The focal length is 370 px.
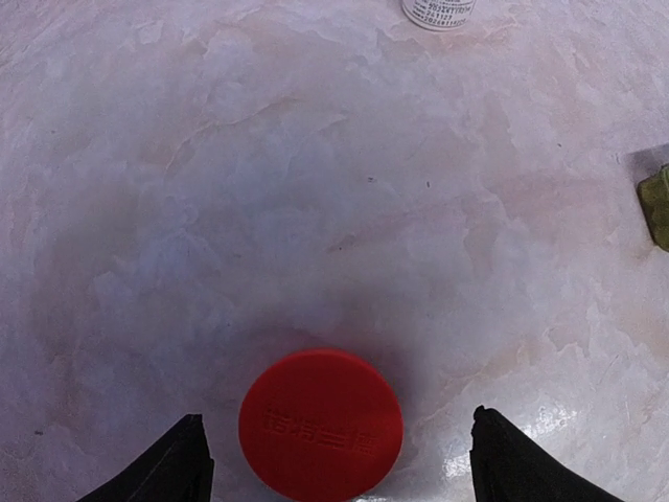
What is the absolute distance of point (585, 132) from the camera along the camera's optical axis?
0.143 m

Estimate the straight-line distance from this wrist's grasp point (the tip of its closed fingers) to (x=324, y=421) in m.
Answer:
0.010

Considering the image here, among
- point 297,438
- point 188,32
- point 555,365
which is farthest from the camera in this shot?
point 188,32

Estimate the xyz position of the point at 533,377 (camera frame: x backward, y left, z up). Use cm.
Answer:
(-12.3, -7.6, -4.8)

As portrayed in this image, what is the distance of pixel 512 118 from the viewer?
0.468ft

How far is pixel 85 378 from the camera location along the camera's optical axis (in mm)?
121

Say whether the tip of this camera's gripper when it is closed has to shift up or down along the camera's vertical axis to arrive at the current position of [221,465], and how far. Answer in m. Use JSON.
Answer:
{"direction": "down", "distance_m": 0.028}

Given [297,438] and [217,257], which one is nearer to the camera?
[297,438]

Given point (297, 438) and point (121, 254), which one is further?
point (121, 254)

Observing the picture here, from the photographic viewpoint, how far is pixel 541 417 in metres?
0.120

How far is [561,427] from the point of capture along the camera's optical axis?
4.67 inches

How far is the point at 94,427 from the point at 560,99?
0.839 ft

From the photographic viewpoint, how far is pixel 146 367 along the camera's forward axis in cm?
12.3

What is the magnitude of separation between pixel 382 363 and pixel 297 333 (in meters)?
0.031

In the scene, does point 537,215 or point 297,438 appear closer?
point 297,438

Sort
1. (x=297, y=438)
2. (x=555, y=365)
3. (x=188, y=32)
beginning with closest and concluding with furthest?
(x=297, y=438) → (x=555, y=365) → (x=188, y=32)

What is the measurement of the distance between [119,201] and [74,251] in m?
0.030

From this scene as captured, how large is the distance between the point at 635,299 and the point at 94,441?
243 mm

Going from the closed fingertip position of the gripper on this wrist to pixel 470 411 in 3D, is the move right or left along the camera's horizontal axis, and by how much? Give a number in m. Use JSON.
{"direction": "right", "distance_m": 0.048}

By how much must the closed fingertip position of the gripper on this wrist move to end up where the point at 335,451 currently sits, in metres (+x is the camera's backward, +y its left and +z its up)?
(-0.007, 0.001, -0.010)

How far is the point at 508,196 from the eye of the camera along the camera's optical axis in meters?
0.136

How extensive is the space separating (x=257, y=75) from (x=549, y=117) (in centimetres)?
13.3

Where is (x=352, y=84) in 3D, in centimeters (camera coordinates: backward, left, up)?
(-14.4, -0.7, 7.0)

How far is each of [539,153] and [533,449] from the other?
0.400ft

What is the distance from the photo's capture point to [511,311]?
12.8cm

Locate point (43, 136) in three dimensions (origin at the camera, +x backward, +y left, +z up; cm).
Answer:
(-14.1, 15.0, 5.9)

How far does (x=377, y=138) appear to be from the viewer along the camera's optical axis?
140 millimetres
